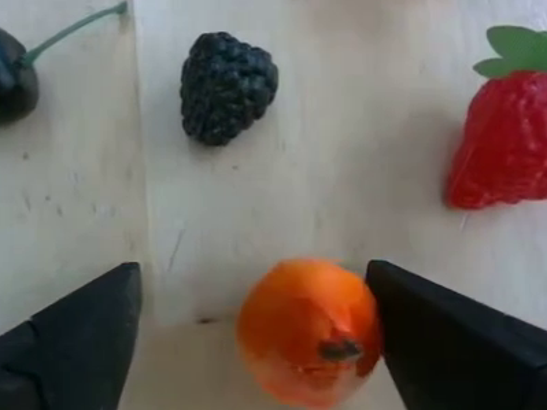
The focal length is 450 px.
[request] A person stands opposite the camera, facing it. Is 'reach left from the strawberry located at (532,133)' the right advice for getting the small orange fruit located at (309,335)?
[reply] no
[request] Suppose the picture is mirrored left-to-right. Is the strawberry located at (532,133) then to the right or left of the small orange fruit located at (309,335)?
[reply] left
[request] If this image loads line by line from the top down, which of the blackberry or the small orange fruit located at (309,335) appears on screen first?
[reply] the blackberry
